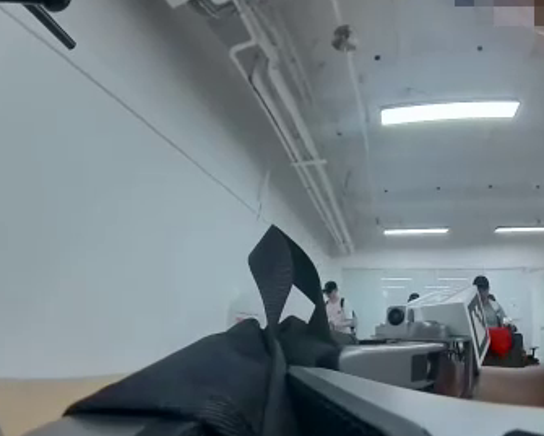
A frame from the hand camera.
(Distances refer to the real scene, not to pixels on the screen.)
1. Straight-line distance, pixel (353, 265) to pixel (229, 78)?
3.98 m
2. What distance is pixel (229, 78) from the camera at?
2.06 m
3. Can you measure pixel (263, 160) to pixel (231, 285)?
1.38 m
4. does pixel (263, 160) sit further than 6 m away from the lens
Write 1 for yes and 0 for no.
0
5. Say how far pixel (310, 87) is from pixel (64, 101).
2.27 m
